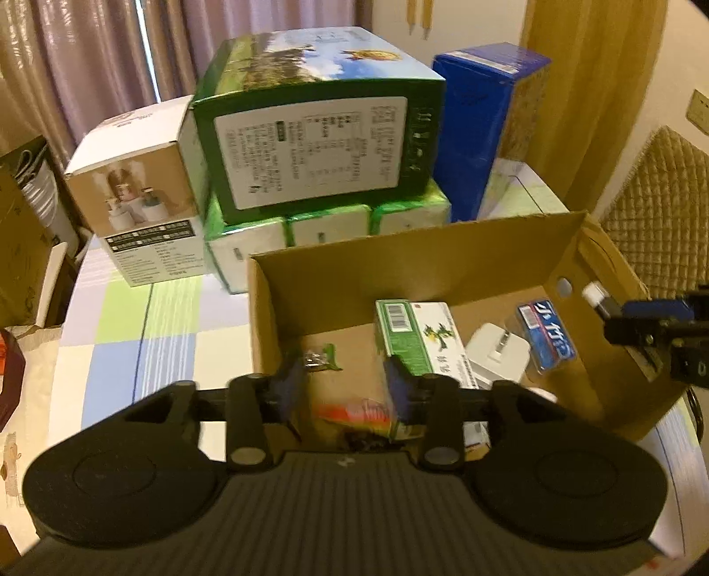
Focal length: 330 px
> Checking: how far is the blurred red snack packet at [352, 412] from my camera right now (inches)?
10.9
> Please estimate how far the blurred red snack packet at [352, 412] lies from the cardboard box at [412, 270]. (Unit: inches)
5.3
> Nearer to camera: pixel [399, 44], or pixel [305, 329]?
pixel [305, 329]
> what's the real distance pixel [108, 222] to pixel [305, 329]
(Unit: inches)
9.5
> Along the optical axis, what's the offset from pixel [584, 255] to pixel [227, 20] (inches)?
21.4
